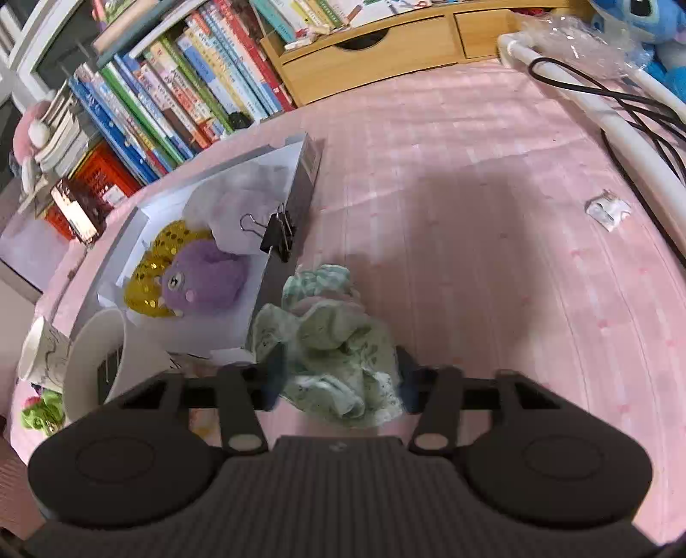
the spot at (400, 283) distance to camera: 194 mm.
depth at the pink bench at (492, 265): 173 mm.
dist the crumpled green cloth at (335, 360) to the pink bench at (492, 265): 114 mm.
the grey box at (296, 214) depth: 250 mm.
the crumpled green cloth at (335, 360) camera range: 118 mm.
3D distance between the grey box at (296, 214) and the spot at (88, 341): 183 mm.
